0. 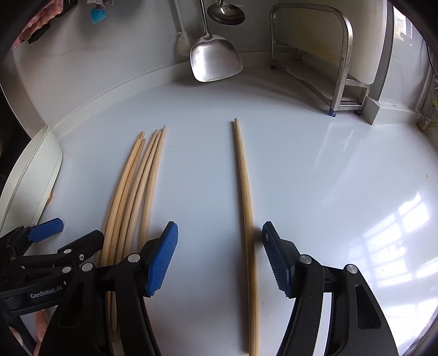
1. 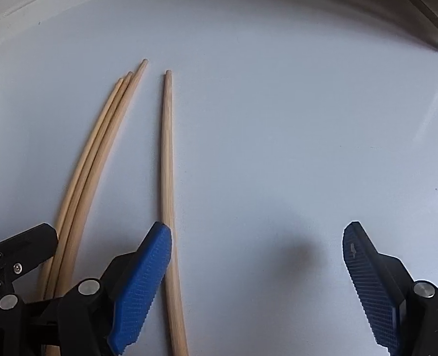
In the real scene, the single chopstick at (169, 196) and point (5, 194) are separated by 5.5 inches, point to point.
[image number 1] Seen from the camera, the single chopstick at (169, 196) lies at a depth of 6.2 inches.
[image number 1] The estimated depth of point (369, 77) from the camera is 7.0 inches.
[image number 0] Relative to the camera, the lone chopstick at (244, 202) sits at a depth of 5.5 inches.
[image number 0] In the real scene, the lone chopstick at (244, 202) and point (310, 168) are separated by 3.0 inches, point to point.
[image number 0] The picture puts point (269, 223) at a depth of 4.4 inches.
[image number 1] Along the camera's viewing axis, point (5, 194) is 7.3 inches out.
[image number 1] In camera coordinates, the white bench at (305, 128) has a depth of 6.5 inches.
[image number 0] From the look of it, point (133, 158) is 7.2 inches from the camera.
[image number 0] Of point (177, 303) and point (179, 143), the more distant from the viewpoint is point (179, 143).
